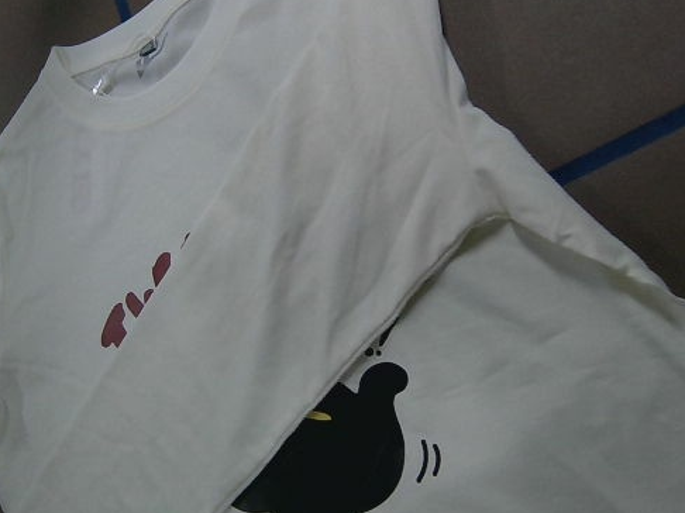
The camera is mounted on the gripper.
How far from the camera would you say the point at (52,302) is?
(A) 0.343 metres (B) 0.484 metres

B

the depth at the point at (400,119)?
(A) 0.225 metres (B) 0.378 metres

B

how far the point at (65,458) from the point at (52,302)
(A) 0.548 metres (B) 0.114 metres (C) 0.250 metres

B

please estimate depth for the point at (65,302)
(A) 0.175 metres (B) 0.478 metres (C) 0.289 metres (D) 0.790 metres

B

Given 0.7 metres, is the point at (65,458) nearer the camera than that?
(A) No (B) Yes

B

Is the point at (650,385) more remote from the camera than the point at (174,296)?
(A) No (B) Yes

A

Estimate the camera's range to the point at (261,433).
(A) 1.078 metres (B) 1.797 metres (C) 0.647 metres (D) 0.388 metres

D

